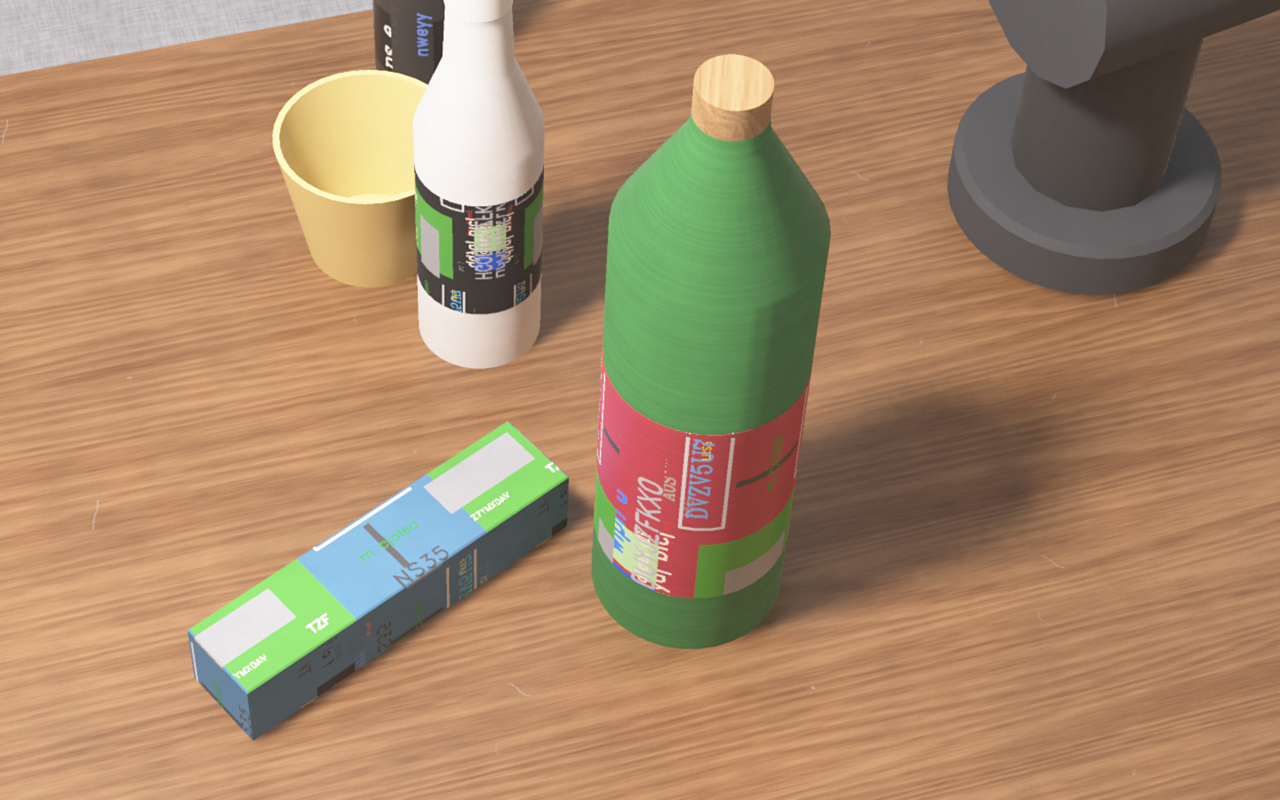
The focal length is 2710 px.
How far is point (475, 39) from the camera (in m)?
1.175
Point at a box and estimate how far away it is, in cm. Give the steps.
Location: (378, 579)
Edges: (209, 692), (549, 460)
Size in pixels = sqrt((549 - 209)^2 + (692 - 460)^2) = 412 px
Actual size ≈ 18.6 cm
Distance = focal length * actual size / size in pixels = 2710 * 18.6 / 412 = 122.3 cm
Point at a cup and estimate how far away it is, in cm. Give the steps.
Location: (354, 160)
Edges: (340, 281), (352, 71)
Size in pixels = sqrt((352 - 340)^2 + (281 - 71)^2) = 210 px
Actual size ≈ 10.4 cm
Distance = focal length * actual size / size in pixels = 2710 * 10.4 / 210 = 134.2 cm
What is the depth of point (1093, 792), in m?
1.186
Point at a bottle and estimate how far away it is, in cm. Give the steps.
Location: (706, 368)
Edges: (603, 336), (811, 366)
Size in pixels = sqrt((811 - 603)^2 + (366 - 336)^2) = 210 px
Actual size ≈ 8.5 cm
Distance = focal length * actual size / size in pixels = 2710 * 8.5 / 210 = 109.7 cm
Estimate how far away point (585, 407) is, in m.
1.311
